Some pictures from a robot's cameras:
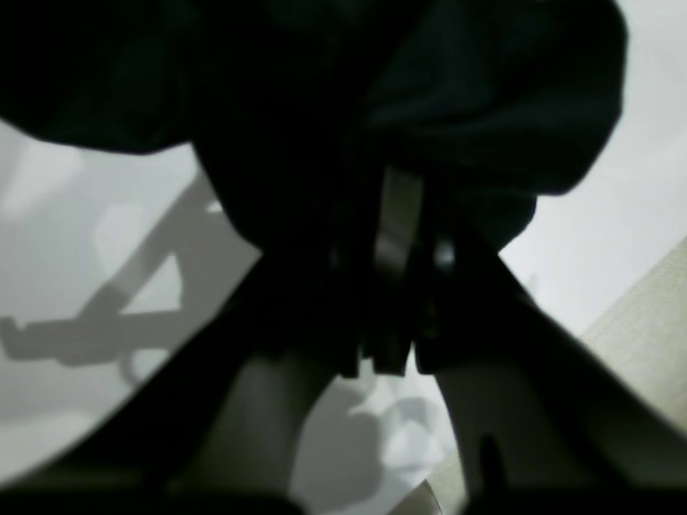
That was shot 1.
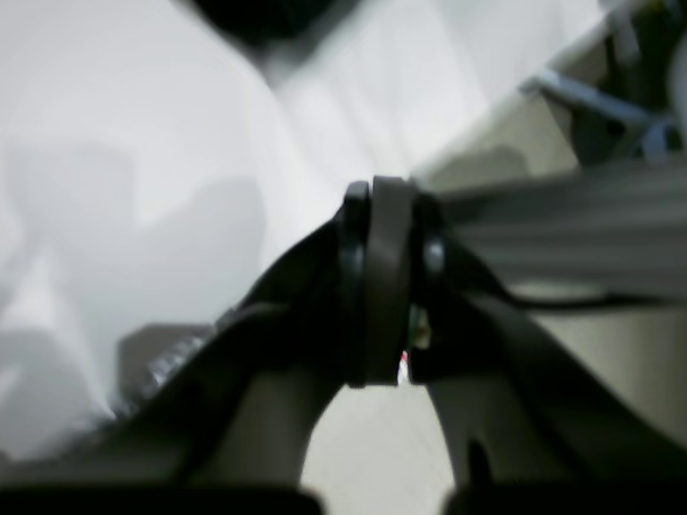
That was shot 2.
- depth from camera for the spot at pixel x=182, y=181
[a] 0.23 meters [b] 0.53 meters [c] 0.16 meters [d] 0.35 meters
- a
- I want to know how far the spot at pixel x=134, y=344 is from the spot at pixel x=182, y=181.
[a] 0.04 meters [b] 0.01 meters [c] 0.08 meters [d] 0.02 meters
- c
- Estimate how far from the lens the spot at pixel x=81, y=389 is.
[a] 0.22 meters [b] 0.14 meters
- a
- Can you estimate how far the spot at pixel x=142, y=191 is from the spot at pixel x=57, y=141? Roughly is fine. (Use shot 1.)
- 0.03 meters
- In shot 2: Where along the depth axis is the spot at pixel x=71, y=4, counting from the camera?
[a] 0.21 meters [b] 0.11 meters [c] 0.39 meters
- a
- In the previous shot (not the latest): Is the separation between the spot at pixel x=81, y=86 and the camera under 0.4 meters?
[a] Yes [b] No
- a
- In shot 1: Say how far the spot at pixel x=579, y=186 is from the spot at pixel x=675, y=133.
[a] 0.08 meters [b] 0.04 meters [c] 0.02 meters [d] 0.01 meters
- b
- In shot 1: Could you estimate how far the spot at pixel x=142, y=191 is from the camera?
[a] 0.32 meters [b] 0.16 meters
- b
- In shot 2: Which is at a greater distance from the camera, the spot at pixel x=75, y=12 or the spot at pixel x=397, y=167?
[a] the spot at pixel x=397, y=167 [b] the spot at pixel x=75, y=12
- a
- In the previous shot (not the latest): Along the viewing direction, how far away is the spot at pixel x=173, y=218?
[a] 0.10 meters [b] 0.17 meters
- b
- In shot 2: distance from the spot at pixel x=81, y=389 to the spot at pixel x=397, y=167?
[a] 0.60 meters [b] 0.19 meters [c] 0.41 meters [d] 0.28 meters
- b
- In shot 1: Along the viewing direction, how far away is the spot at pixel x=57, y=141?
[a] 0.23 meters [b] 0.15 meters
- b
